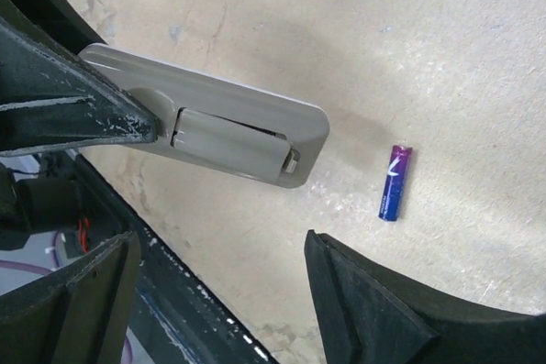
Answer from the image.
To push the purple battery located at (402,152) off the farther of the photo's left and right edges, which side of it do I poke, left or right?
right
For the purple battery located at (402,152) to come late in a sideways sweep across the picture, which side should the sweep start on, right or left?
left
